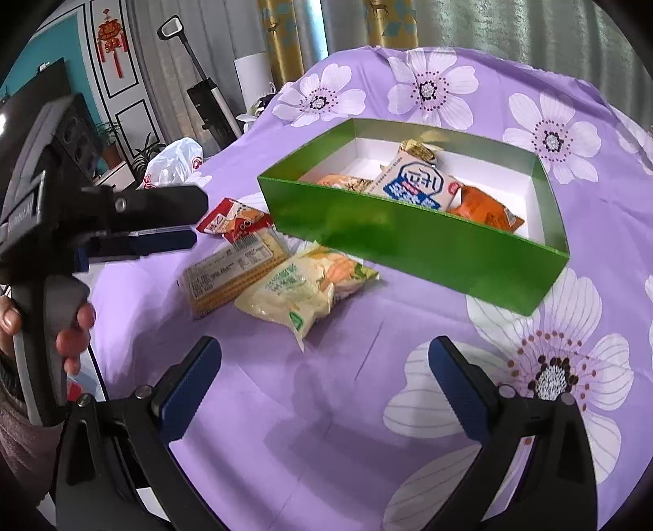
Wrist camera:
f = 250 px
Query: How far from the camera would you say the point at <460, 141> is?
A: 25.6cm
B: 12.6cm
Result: A
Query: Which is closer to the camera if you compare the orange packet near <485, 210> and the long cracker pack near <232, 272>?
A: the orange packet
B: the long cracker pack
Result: A
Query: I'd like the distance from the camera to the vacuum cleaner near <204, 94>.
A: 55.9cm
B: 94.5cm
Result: B
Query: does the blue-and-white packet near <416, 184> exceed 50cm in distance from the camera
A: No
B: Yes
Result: A
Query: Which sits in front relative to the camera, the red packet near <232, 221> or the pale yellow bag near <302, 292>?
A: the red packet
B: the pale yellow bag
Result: B
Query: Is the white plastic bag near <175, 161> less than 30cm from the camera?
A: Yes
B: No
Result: B
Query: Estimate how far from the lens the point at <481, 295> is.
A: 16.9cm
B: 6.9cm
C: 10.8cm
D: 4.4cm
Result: A
